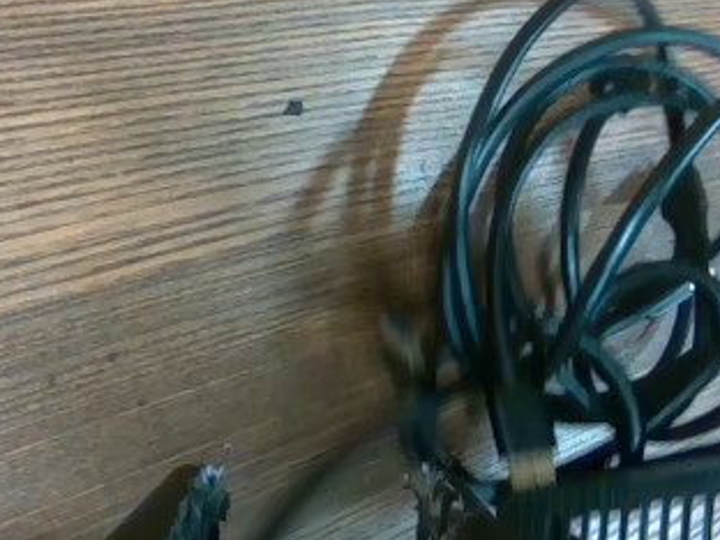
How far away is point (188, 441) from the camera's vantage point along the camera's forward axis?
0.184 m

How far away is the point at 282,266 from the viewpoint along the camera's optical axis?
0.195 meters

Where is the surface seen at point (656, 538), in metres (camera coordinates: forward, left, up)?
(0.184, -0.071, -0.064)

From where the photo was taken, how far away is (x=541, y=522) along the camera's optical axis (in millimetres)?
197

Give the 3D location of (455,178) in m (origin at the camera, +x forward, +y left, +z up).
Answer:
(0.211, -0.027, 0.026)

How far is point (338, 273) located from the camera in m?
0.205

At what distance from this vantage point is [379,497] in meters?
0.219

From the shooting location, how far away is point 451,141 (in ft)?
0.734

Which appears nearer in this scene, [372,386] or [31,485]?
[31,485]

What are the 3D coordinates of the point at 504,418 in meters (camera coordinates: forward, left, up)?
(0.211, -0.040, -0.041)

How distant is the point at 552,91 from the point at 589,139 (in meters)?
0.031

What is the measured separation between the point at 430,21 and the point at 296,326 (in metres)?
0.096

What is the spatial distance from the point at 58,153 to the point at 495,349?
12.8cm

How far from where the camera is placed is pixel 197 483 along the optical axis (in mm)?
89

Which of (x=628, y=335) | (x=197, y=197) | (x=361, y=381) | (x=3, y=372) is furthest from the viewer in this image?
(x=628, y=335)

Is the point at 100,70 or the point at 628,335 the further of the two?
the point at 628,335

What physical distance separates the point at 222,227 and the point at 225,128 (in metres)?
0.025

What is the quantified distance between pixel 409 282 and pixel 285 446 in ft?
0.191

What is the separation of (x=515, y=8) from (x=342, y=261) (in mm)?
101

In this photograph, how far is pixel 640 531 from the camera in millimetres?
186

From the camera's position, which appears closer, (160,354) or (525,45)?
(160,354)

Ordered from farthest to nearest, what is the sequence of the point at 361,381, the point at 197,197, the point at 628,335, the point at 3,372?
the point at 628,335 → the point at 361,381 → the point at 197,197 → the point at 3,372

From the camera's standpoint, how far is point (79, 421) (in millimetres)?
169
